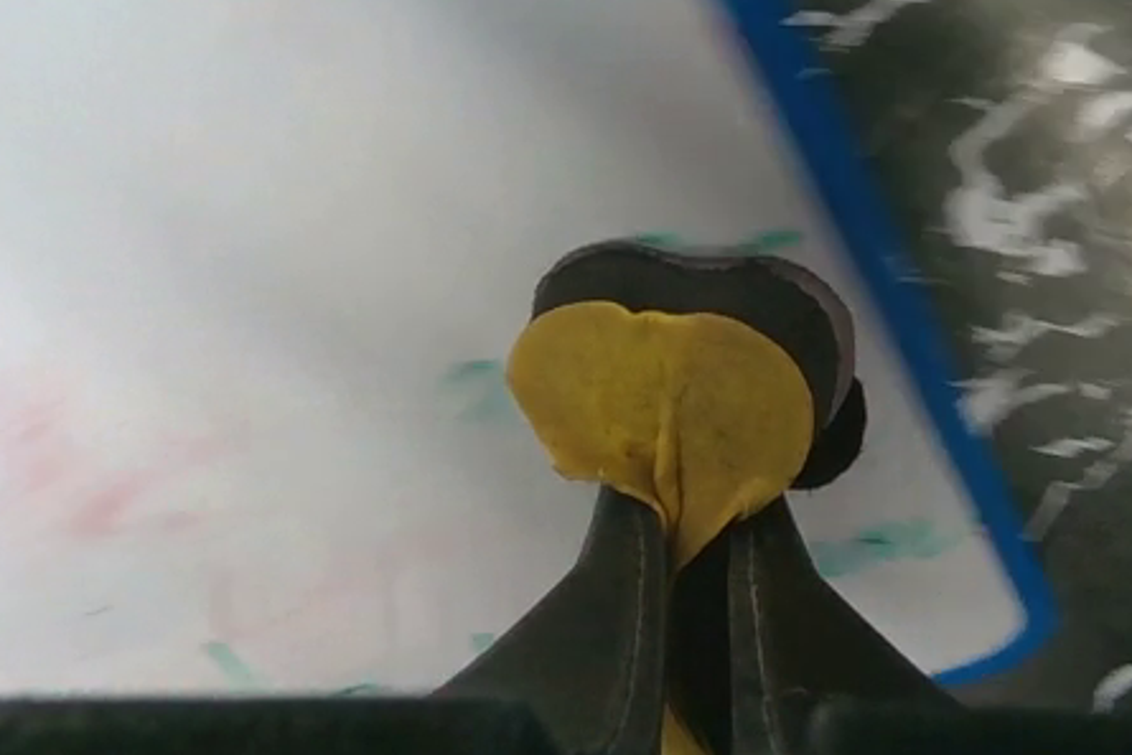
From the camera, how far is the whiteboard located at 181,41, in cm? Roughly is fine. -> 21 cm.
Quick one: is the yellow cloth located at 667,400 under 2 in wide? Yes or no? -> Yes.
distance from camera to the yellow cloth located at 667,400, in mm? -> 118 mm.
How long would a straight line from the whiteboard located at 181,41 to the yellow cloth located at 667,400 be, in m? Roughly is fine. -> 0.15 m.
